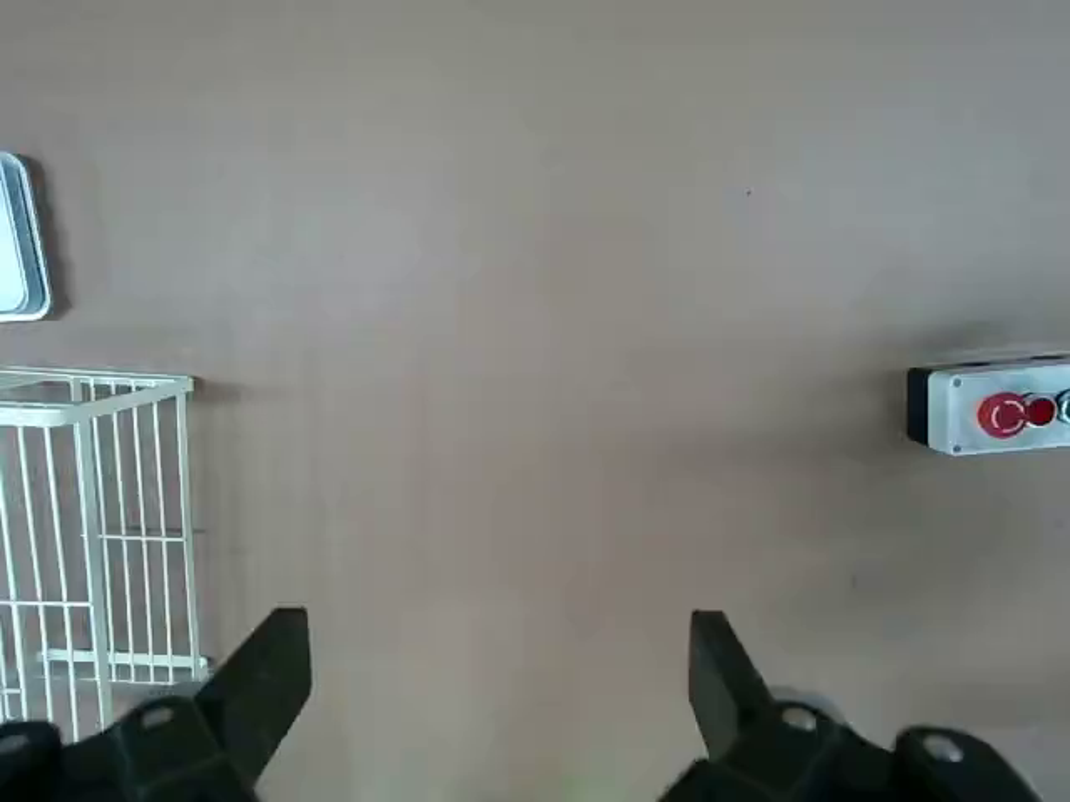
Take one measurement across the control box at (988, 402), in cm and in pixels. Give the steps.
Real size ~ 7.7 cm
Endpoints: (985, 361), (993, 451)
Size in pixels = sqrt((993 - 985)**2 + (451 - 361)**2) = 90 px
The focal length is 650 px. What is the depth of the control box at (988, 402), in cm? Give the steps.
Distance = focal length * real size / size in pixels = 650 * 7.7 / 90 = 55.6 cm
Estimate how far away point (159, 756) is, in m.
0.09
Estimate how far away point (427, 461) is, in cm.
62.7
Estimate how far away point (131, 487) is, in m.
0.63
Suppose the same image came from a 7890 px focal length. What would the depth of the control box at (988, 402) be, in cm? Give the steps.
Distance = focal length * real size / size in pixels = 7890 * 7.7 / 90 = 675.0 cm
